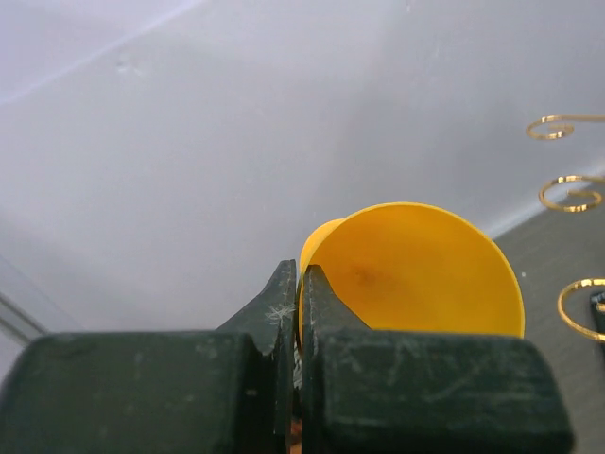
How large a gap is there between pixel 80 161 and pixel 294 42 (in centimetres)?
33.9

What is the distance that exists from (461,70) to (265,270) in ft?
1.530

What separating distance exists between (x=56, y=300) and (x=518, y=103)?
84.3 cm

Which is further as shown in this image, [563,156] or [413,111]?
[563,156]

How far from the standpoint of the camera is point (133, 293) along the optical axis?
618 mm

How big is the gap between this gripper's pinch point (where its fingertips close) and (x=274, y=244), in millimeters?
499

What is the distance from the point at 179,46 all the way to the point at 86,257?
34.4cm

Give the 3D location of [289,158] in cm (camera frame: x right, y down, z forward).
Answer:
(-2.1, -11.1, 58.4)

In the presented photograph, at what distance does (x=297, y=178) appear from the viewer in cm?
60.1

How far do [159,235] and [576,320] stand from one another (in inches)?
25.38

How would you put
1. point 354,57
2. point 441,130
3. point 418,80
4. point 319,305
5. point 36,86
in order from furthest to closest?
1. point 441,130
2. point 418,80
3. point 354,57
4. point 36,86
5. point 319,305

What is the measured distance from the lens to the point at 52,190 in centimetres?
51.6

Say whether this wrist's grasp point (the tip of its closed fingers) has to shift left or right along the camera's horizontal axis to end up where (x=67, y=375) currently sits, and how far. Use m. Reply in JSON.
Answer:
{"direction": "left", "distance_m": 0.018}

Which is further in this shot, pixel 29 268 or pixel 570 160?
pixel 570 160

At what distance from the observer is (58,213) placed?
0.531 meters

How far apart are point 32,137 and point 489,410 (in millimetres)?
600

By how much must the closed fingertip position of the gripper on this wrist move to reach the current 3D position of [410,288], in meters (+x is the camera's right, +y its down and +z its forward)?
(0.049, 0.008, 0.010)

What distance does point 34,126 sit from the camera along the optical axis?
47.7 centimetres

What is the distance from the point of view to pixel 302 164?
59.3 cm

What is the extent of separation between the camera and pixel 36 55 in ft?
1.460

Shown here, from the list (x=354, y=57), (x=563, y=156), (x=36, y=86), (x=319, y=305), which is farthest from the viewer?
(x=563, y=156)

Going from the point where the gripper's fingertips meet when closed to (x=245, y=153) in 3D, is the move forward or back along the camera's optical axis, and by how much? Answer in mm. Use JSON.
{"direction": "forward", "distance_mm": 413}

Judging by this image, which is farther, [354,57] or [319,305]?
[354,57]

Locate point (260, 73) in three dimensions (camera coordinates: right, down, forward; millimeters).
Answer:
(-59, -218, 518)

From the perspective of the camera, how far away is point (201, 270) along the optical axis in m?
0.632

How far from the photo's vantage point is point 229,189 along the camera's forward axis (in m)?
0.581

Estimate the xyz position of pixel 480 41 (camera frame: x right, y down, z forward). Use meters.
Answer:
(0.279, -0.294, 0.574)
